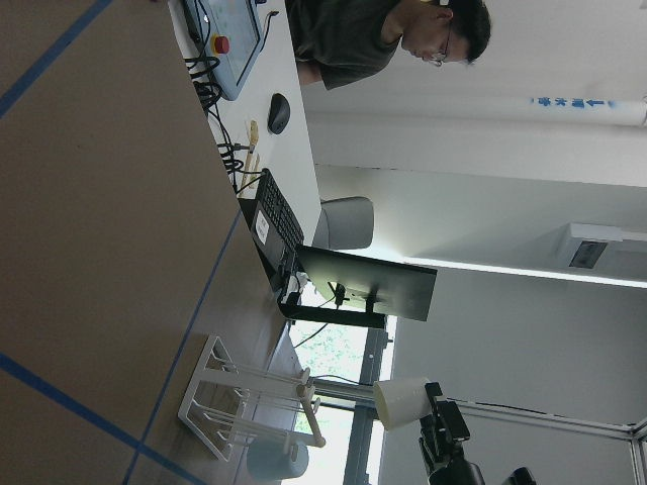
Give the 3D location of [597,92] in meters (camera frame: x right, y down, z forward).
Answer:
(1.450, -0.810, 2.479)

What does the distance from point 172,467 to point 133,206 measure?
1.268 feet

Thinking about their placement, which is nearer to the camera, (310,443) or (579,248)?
(310,443)

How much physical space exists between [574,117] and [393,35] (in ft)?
3.93

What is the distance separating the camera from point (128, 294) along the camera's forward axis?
0.53 m

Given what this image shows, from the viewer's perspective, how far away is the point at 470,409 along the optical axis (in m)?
1.30

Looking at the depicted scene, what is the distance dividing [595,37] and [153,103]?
2.52 metres

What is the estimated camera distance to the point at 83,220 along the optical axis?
0.45 metres

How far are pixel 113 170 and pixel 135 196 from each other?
0.05 m

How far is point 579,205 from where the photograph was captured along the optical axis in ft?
7.59

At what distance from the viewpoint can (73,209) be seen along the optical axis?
43.2cm

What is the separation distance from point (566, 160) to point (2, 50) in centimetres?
239.6

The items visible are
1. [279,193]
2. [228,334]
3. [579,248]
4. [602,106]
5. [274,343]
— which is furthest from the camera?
[579,248]

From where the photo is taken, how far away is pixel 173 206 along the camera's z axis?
1.970ft

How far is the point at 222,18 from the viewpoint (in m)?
0.84

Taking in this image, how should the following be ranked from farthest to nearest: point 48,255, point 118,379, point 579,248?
point 579,248 > point 118,379 > point 48,255

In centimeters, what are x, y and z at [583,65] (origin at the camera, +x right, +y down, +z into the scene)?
(136.1, -94.5, 245.4)

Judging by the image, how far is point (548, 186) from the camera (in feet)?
7.41

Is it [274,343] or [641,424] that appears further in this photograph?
[641,424]

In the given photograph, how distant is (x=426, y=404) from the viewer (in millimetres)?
720

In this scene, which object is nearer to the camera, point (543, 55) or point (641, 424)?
point (641, 424)

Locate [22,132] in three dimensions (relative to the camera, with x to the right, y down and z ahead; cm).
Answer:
(-23.9, -8.9, 37.1)

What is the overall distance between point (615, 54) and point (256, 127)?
2.21 m
